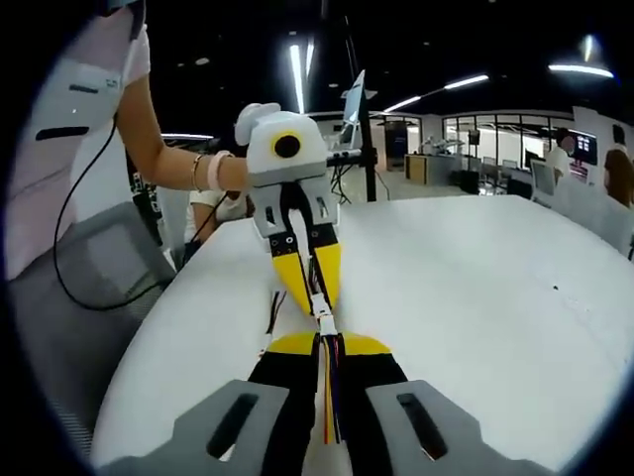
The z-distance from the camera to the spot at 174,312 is 0.22 meters.
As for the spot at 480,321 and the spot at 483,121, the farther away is the spot at 483,121.
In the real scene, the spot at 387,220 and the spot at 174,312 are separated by 0.45 meters, point to point.
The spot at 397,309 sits 0.21 meters from the camera.
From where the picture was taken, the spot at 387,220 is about 0.46 meters away.
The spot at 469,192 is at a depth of 3.86 meters.
